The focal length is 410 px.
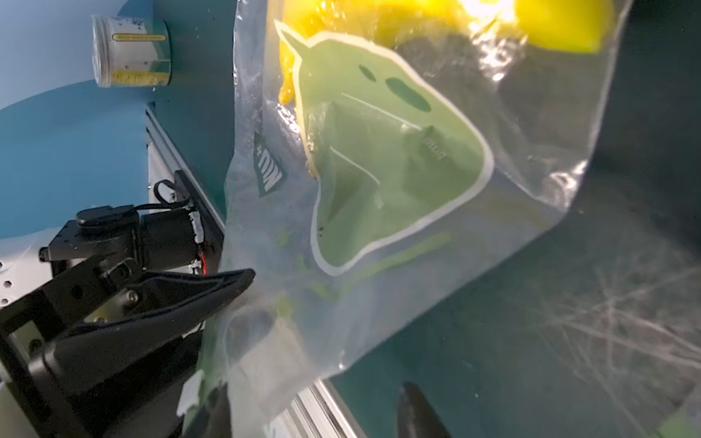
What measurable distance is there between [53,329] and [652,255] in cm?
21.5

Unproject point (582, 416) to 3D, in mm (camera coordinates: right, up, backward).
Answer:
(77, -62, -153)

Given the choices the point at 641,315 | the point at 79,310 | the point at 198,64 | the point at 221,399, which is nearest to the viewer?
the point at 221,399

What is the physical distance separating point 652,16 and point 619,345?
90 millimetres

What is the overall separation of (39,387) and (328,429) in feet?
0.625

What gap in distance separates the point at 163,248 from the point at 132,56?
249 millimetres

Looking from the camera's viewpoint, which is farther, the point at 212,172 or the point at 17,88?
the point at 17,88

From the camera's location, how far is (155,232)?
41.0 centimetres

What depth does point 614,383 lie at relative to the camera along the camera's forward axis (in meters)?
0.143

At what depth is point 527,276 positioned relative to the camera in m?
0.159

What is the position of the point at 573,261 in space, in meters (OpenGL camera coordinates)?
(0.072, -0.012, -0.146)

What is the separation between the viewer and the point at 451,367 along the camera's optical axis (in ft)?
0.640

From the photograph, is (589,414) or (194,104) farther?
(194,104)

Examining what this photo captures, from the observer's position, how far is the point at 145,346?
15.7cm

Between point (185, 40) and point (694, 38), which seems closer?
point (694, 38)

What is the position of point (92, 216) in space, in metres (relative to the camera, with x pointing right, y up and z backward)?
(-0.277, 0.002, -0.406)

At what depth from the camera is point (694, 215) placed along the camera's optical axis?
120 millimetres

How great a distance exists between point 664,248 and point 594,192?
2.2 centimetres

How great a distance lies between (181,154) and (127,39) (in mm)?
149

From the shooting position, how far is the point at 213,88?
1.265 ft

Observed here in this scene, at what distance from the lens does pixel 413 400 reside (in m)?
0.092

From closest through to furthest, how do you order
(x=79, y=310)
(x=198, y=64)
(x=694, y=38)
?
(x=694, y=38) < (x=79, y=310) < (x=198, y=64)

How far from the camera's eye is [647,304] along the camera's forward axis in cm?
13.2
